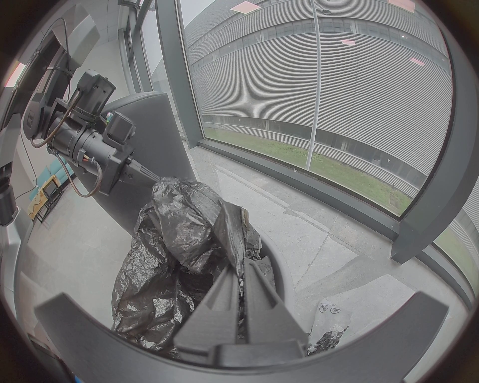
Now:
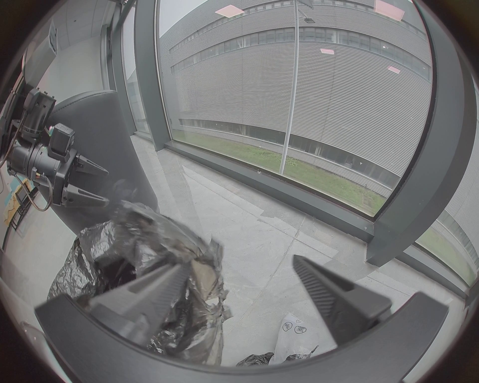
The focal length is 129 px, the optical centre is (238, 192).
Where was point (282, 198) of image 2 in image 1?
[317, 195]
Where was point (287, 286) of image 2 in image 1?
[322, 275]
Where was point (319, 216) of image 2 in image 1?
[351, 213]
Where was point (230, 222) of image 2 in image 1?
[271, 217]
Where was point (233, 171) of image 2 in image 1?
[269, 169]
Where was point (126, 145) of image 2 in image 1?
[178, 144]
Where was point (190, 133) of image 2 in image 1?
[224, 131]
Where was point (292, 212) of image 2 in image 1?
[326, 209]
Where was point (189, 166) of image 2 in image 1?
[225, 163]
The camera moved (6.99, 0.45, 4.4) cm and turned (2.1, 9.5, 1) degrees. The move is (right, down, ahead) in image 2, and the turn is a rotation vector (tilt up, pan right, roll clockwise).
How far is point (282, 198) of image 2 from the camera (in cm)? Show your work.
Match in image 1: (317, 195)
Lens distortion: too large to triangulate
Estimated depth ≈ 47.5 cm
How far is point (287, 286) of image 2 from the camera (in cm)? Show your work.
Match in image 1: (322, 275)
Lens distortion: too large to triangulate
Estimated depth ≈ 26.8 cm
